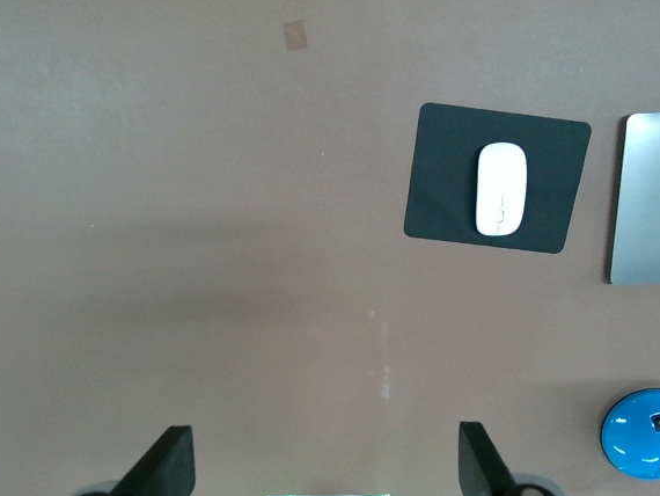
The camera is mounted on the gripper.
Query: For the next grasp on the mouse, shift left or shift right?
Result: right
Query: How far does the camera sit from the mouse? I need it in centimetres. Round it. Digits only.
Result: 53
Query: Give the up/down error between the gripper's forward axis and the mouse, measured in the wrist camera view. I need it in centimetres. Round it. Digits only. Count down as positive.
Result: -15
